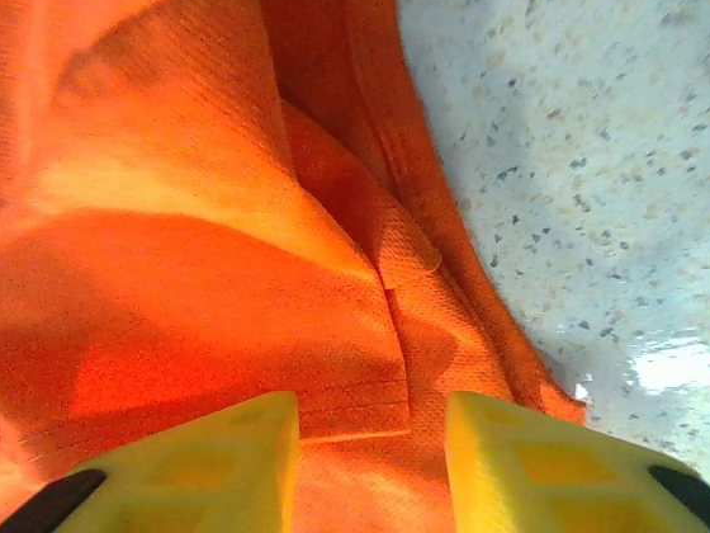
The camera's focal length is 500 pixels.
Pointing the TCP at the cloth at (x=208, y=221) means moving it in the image up.
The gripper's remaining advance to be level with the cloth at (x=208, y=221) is 55 millimeters.
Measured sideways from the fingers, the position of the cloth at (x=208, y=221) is 44 millimeters to the left.
